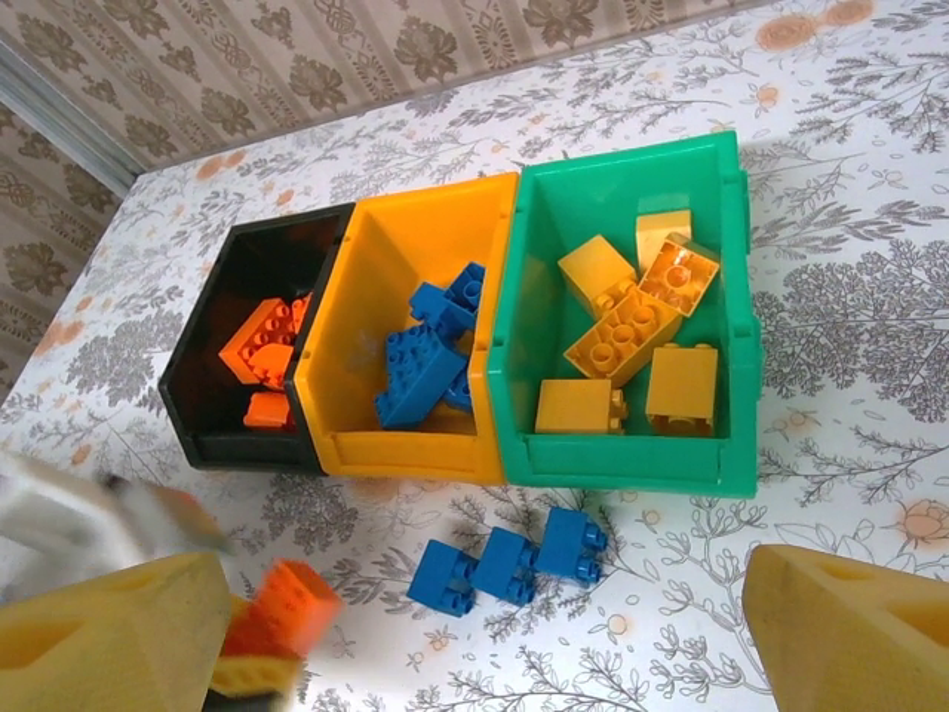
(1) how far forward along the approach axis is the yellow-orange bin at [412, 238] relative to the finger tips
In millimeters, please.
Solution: 334 millimeters
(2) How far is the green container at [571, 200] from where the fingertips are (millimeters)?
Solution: 293 millimeters
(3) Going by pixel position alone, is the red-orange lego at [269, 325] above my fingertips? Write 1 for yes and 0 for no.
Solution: 1
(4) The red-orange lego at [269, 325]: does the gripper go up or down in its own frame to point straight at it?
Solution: Down
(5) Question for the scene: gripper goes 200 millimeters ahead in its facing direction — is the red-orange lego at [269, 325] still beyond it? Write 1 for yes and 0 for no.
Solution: 1
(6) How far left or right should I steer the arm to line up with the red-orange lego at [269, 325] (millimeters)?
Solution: Left 157 millimeters
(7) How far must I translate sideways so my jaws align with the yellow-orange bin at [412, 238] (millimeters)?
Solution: Left 45 millimeters
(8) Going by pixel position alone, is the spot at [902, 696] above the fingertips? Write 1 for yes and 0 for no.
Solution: 0
